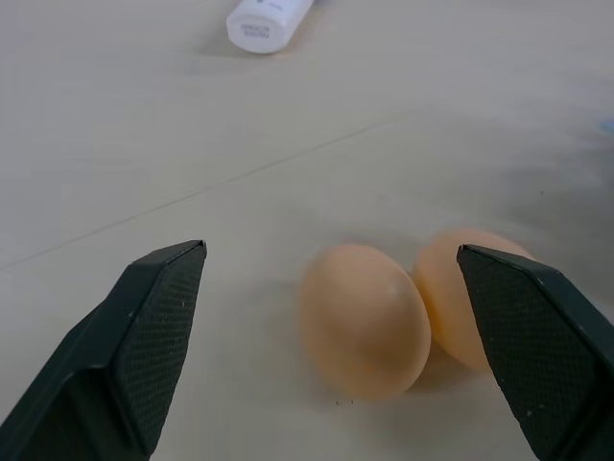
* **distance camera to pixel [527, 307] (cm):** 7.3
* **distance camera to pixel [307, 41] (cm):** 30.7
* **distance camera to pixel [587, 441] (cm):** 6.0
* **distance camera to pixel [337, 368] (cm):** 11.1
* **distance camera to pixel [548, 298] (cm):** 6.8
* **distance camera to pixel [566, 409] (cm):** 6.2
